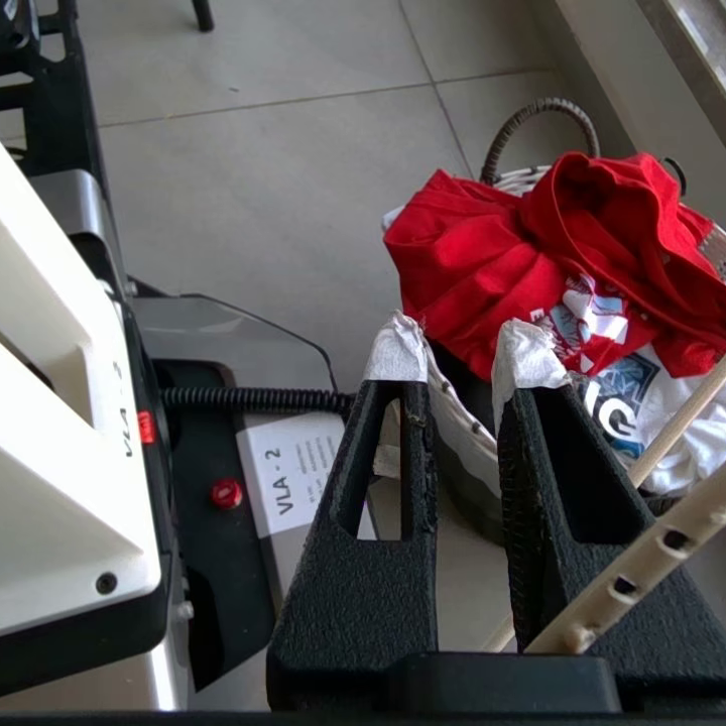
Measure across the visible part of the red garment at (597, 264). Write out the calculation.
True size ≈ 26.9 cm
Opposite edges: (398, 268), (710, 263)
Size in the image = √((710 - 398)² + (268 - 263)²) = 312 px
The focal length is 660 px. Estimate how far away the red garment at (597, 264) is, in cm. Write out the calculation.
Depth = focal length · true size / size in the image = 660 · 26.9 / 312 = 56.9 cm
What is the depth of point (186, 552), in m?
0.587
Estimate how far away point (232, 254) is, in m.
0.998
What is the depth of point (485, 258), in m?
0.574
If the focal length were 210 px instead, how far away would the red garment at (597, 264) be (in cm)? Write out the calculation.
Depth = focal length · true size / size in the image = 210 · 26.9 / 312 = 18.1 cm
